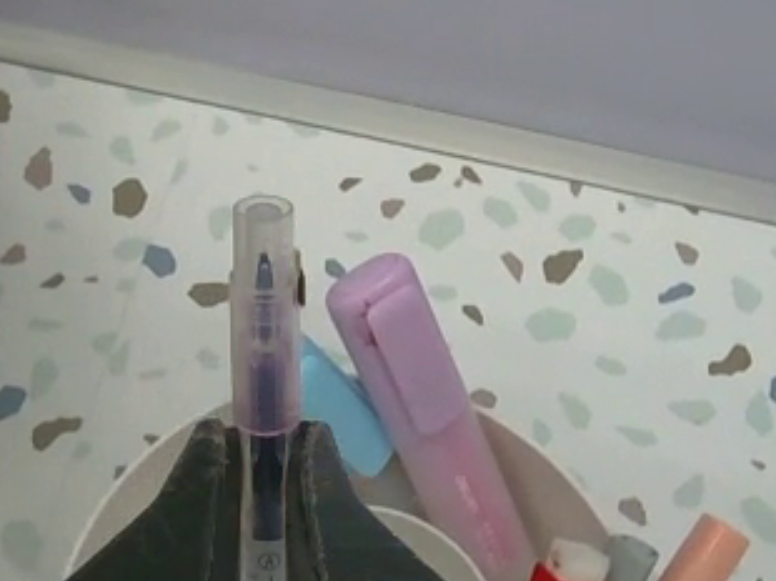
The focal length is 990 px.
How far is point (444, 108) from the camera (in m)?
0.442
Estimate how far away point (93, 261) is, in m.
0.393
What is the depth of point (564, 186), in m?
0.413
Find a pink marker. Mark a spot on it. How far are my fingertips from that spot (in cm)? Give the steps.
Where the fingertips would meet: at (263, 449), depth ~ 14.9 cm
Pink marker: at (379, 304), depth ~ 23.0 cm
Ahead = object depth - fingertip depth = 23.0 - 14.9 = 8.1 cm
Right of the fingertips ~ 2.6 cm
Down from the fingertips ~ -2.4 cm
Distance = sqrt(ahead**2 + right**2 + down**2) = sqrt(8.1**2 + 2.6**2 + (-2.4)**2) = 8.8 cm
